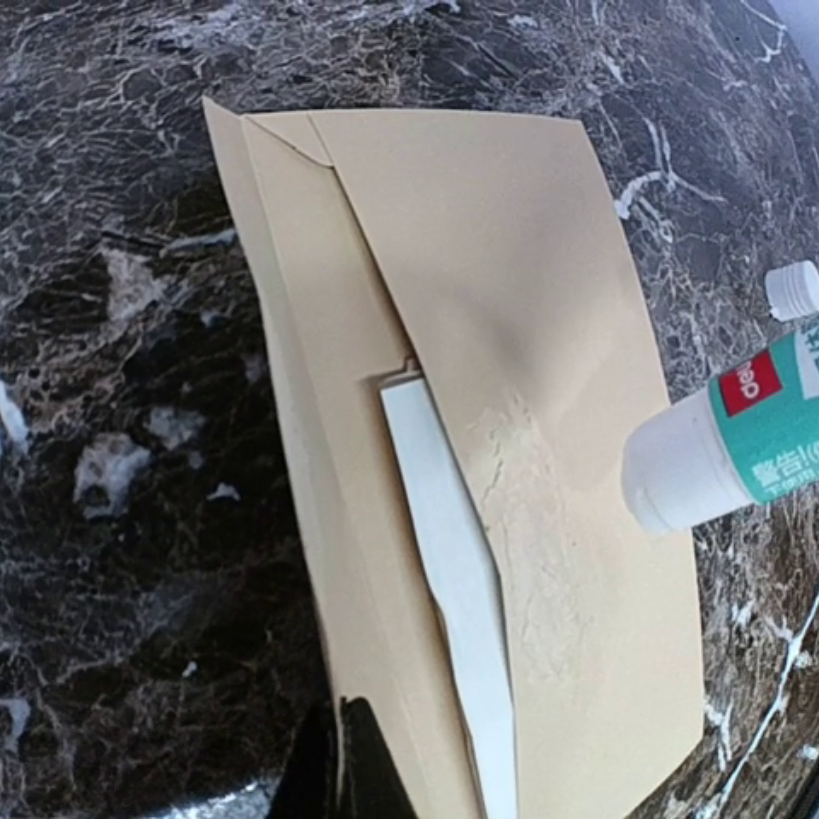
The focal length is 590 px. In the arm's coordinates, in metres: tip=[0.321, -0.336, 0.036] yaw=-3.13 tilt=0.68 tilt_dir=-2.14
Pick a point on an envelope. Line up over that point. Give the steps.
Envelope: at (441, 239)
Spot straight below the gripper: (299, 688)
Offset right in the picture ≈ 0.034 m
Offset up in the picture ≈ 0.099 m
Picture right, in the arm's axes = (cos(yaw), sin(yaw)) = (cos(-3.13), sin(-3.13)) = (-1.000, -0.012)
Picture up, in the arm's axes = (-sin(yaw), cos(yaw)) = (0.012, -1.000)
Move = offset right × picture right + offset up × picture up = 0.034 × (-1.000, -0.012) + 0.099 × (0.012, -1.000) = (-0.033, -0.099) m
Goal = tip + move = (0.321, -0.336) + (-0.033, -0.099) = (0.288, -0.435) m
Length of the move = √((-0.033)² + (-0.099)²) = 0.104 m
Lined up to begin with (within 0.02 m)? 0.104 ≥ 0.02, so no
